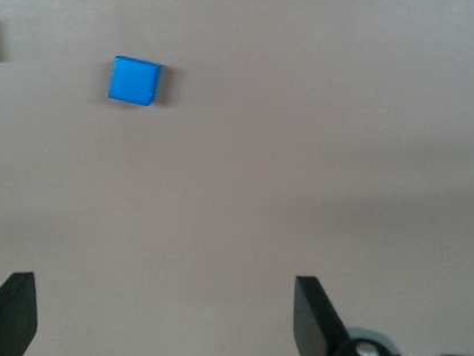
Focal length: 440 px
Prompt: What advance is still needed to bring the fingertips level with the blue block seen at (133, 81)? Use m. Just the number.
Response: 0.360

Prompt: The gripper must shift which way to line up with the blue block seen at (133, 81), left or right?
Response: left

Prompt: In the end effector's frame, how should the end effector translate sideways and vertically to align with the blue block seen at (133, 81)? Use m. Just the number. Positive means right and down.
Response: -0.061, -0.070

